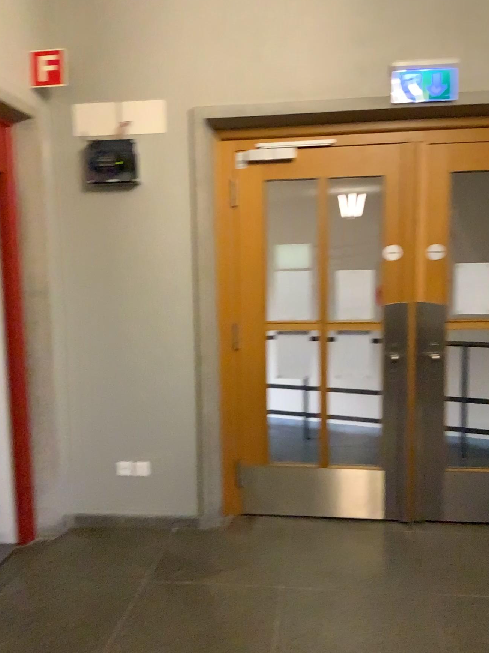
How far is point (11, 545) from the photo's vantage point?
11.4 feet

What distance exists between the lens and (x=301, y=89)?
10.9 ft

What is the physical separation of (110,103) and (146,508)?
7.98ft

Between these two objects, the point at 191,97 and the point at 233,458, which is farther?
the point at 233,458

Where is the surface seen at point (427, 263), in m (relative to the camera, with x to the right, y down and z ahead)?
(1.07, -0.37, 3.48)

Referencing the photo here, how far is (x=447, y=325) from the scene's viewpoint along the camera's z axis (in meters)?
3.52

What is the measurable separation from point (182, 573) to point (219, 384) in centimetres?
112

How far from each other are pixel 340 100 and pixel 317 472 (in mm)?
2174

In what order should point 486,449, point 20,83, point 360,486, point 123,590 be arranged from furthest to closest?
point 486,449
point 360,486
point 20,83
point 123,590

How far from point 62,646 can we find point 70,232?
2188 millimetres

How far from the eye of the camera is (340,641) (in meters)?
2.48

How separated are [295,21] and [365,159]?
0.85 m

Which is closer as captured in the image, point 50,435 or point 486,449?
point 50,435

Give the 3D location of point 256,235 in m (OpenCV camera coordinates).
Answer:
(0.07, -0.54, 3.59)

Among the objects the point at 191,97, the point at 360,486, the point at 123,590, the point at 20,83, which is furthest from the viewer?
the point at 360,486

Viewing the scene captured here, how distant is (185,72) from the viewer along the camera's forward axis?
3.40 m

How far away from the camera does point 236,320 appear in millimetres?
3661

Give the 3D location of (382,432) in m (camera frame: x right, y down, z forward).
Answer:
(0.84, 0.65, 3.64)

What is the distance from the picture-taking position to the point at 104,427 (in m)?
3.68

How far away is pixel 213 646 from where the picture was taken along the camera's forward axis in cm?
247

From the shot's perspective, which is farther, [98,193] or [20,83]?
[98,193]

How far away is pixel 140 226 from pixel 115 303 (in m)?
0.48

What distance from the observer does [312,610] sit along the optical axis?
271 centimetres
